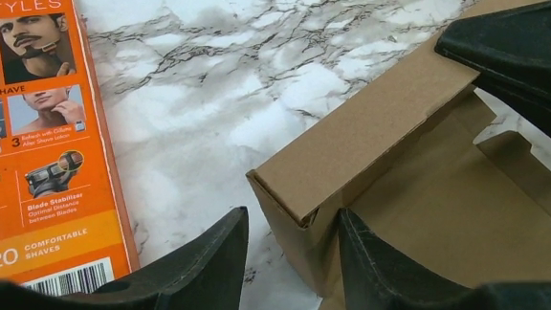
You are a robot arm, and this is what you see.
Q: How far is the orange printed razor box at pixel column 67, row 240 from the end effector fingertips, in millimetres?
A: 91 millimetres
